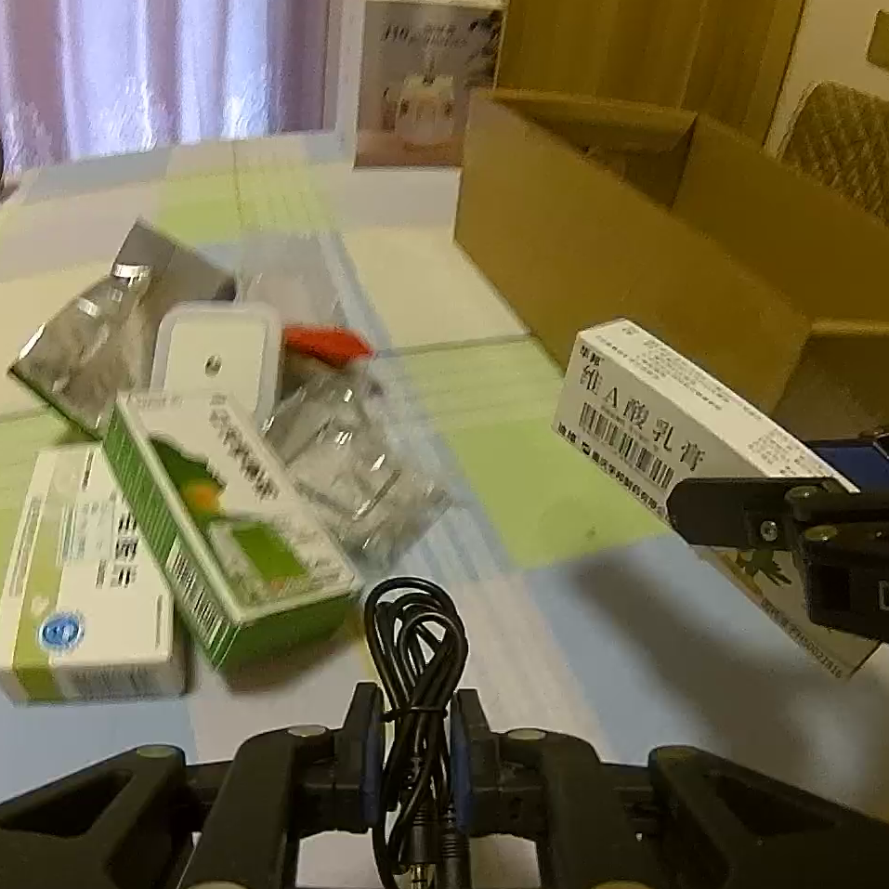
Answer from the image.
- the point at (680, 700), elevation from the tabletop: 0.0 centimetres
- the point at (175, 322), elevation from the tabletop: 4.8 centimetres
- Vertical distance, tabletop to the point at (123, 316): 4.9 centimetres
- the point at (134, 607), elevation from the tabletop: 2.5 centimetres
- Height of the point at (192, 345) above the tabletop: 4.0 centimetres
